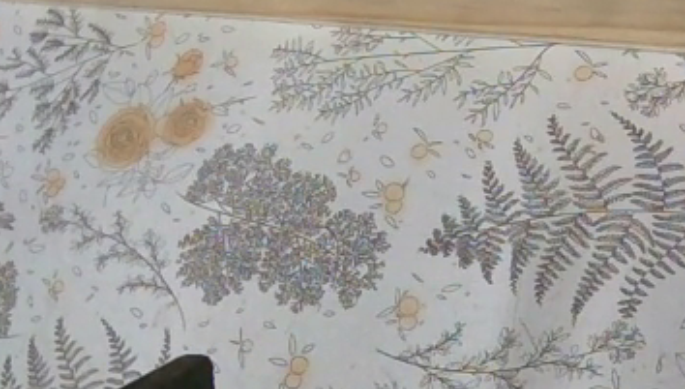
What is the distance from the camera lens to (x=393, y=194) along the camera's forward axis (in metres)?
0.42

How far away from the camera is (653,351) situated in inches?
13.08

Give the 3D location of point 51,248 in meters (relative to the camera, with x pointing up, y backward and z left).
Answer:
(-0.032, -0.500, 0.163)

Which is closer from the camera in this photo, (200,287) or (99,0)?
(200,287)

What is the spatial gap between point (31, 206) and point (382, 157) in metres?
0.22

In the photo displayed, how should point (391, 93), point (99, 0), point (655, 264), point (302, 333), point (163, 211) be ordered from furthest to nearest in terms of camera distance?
point (99, 0), point (163, 211), point (391, 93), point (302, 333), point (655, 264)

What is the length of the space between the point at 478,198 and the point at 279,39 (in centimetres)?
16.1

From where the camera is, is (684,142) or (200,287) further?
(200,287)

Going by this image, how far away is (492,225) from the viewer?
387 millimetres

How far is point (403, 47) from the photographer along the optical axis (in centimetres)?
44.8

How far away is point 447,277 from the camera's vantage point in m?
0.39

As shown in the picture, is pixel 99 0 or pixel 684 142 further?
pixel 99 0

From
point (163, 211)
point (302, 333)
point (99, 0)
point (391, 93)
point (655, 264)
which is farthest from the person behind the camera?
point (99, 0)

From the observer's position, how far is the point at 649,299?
1.120ft

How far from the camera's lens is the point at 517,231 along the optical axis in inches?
14.95

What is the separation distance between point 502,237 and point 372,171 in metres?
0.08

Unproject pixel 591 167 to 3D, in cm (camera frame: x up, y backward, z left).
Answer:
(1.3, -37.7, -11.4)

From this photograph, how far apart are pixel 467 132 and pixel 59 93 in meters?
0.27

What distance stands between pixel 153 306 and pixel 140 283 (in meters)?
0.02

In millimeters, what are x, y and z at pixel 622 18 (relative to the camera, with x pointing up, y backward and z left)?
(79, -370, -125)

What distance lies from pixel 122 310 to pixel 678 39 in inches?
12.25

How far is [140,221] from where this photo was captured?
47.9 centimetres

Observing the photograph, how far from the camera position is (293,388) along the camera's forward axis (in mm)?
399
